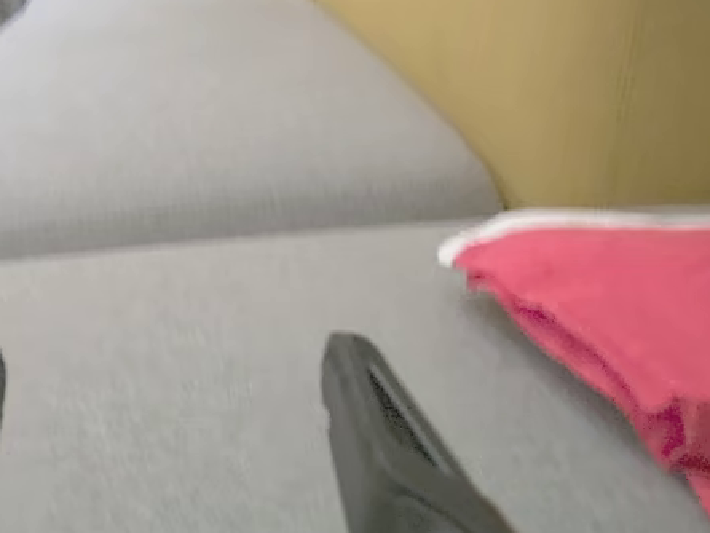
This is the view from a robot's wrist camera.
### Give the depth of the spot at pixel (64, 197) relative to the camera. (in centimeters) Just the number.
58.0

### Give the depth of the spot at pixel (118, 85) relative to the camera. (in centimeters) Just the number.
75.3

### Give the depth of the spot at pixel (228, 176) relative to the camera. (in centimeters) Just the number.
60.6

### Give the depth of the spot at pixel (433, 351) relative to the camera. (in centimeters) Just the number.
32.9

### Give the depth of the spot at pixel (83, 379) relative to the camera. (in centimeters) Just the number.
29.8

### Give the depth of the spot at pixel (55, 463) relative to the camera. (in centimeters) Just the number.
25.2

